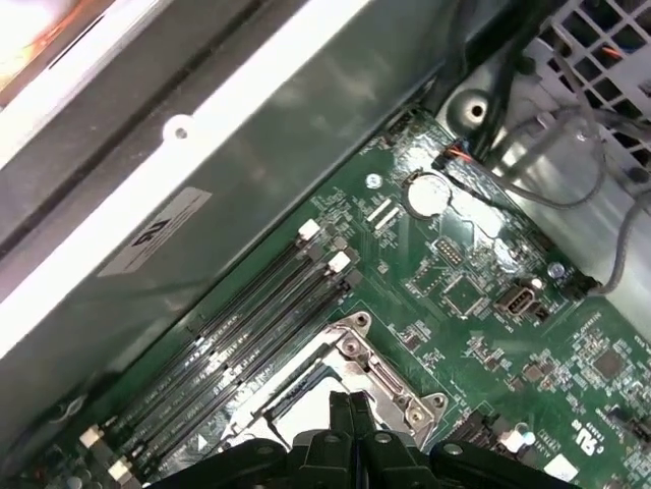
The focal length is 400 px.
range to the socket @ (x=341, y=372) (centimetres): 19.5
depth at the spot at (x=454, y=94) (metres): 0.218
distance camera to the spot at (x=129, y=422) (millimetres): 202
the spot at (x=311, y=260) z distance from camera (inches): 7.8
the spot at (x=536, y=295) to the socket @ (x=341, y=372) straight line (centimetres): 10.4
